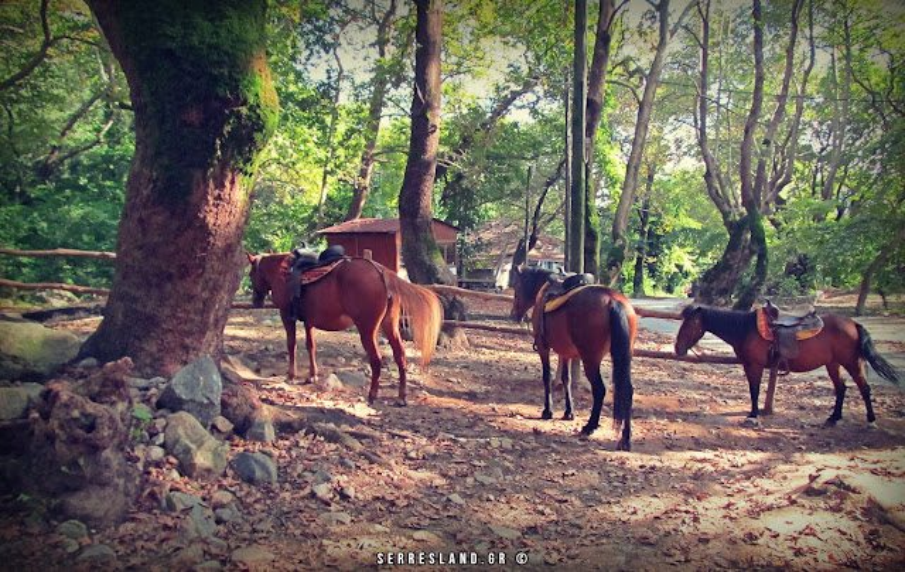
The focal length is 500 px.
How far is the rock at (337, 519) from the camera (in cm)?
340.0
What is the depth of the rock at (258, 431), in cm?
420.3
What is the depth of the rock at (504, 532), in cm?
353.8
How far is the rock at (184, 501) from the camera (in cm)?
318.4
